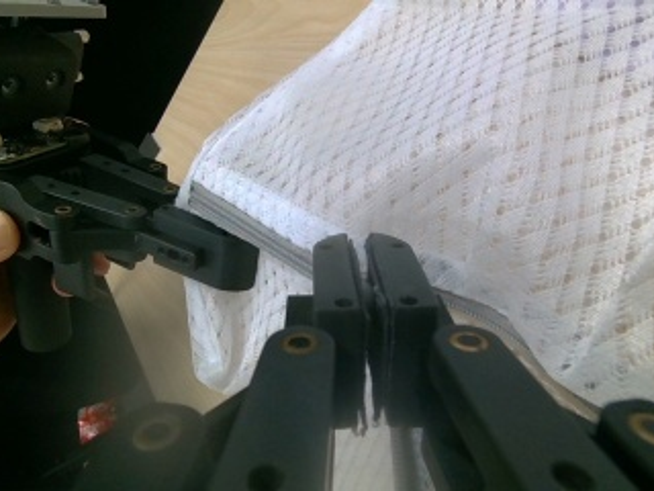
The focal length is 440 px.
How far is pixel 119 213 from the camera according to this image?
0.436 ft

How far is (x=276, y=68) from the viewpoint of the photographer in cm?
28.4

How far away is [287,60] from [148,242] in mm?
184

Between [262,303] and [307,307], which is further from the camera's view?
[262,303]

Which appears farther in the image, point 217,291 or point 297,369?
point 217,291

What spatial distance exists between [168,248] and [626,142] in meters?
0.132

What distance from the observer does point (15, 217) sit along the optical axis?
128 millimetres

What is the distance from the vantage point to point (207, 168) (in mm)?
141

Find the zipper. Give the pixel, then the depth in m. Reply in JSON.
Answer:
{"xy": [246, 226], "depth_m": 0.132}

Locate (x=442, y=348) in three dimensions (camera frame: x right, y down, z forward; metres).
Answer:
(0.017, 0.015, 0.066)

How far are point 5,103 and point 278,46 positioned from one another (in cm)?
18.9

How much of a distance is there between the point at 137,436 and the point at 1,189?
0.355 feet

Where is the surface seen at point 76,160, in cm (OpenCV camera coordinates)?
(-9.1, -3.1, 15.9)

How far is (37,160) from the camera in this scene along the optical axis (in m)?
0.144

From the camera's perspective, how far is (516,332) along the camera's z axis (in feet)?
0.355

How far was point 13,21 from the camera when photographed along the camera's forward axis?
0.148 metres

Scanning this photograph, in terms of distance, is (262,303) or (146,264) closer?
(262,303)

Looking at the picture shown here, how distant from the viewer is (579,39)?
0.132 meters
